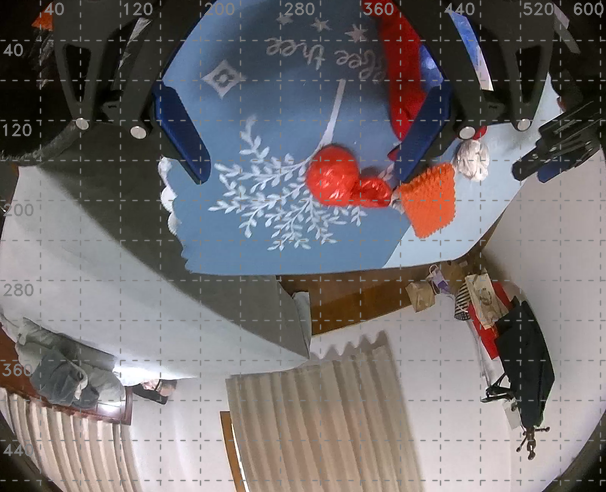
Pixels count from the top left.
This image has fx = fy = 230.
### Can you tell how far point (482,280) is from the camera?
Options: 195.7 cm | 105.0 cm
105.0 cm

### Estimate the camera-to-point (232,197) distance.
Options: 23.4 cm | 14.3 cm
23.4 cm

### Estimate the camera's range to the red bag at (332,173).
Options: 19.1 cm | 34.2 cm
19.1 cm

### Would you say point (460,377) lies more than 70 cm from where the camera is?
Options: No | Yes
Yes

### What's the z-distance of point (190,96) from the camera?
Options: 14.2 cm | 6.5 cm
14.2 cm

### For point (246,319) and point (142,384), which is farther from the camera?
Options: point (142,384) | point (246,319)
point (142,384)

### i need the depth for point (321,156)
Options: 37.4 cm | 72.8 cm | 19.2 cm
19.2 cm

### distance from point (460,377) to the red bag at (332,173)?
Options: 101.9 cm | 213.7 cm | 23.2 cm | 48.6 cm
213.7 cm

